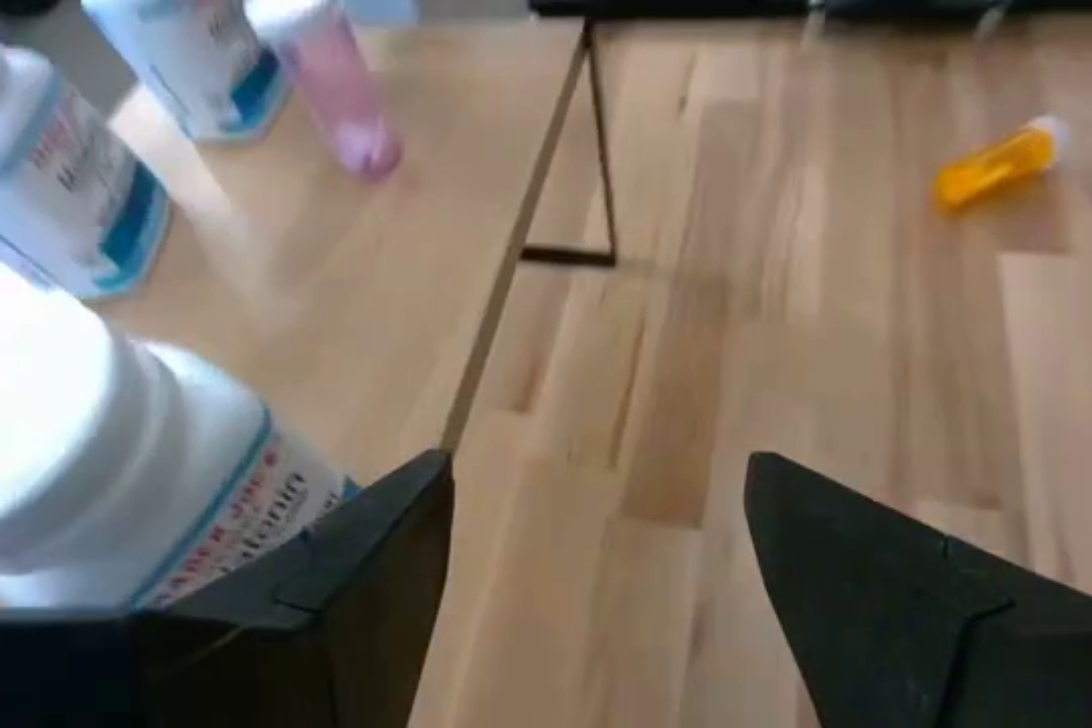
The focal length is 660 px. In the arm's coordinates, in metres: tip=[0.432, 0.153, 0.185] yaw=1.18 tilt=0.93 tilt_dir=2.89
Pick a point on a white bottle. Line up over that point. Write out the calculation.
White bottle: pixel (67, 445)
Going straight down, the gripper lands at: (668, 667)
Gap right in the picture ≈ -0.096 m
Gap up in the picture ≈ 0.008 m
Picture right, in the arm's axes = (cos(yaw), sin(yaw)) = (cos(1.18), sin(1.18)) = (0.381, 0.925)
Picture up, in the arm's axes = (-sin(yaw), cos(yaw)) = (-0.925, 0.381)
Move = gap right * picture right + gap up * picture up = -0.096 * (0.381, 0.925) + 0.008 * (-0.925, 0.381) = (-0.044, -0.086) m
Target = tip + move = (0.432, 0.153) + (-0.044, -0.086) = (0.388, 0.067) m
Distance to move = sqrt((-0.044)^2 + (-0.086)^2) = 0.097 m
Lined up already (within 0.02 m)? 0.097 >= 0.02, so no
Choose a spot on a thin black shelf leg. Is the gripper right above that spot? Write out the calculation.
Thin black shelf leg: pixel (605, 172)
Going straight down, the gripper lands at: (668, 667)
Gap right in the picture ≈ -0.012 m
Gap up in the picture ≈ 0.291 m
Picture right, in the arm's axes = (cos(yaw), sin(yaw)) = (cos(1.18), sin(1.18)) = (0.381, 0.925)
Picture up, in the arm's axes = (-sin(yaw), cos(yaw)) = (-0.925, 0.381)
Move = gap right * picture right + gap up * picture up = -0.012 * (0.381, 0.925) + 0.291 * (-0.925, 0.381) = (-0.274, 0.100) m
Target = tip + move = (0.432, 0.153) + (-0.274, 0.100) = (0.158, 0.253) m
Distance to move = sqrt((-0.274)^2 + 0.100^2) = 0.292 m
Lined up (within 0.02 m)? 0.292 >= 0.02, so no
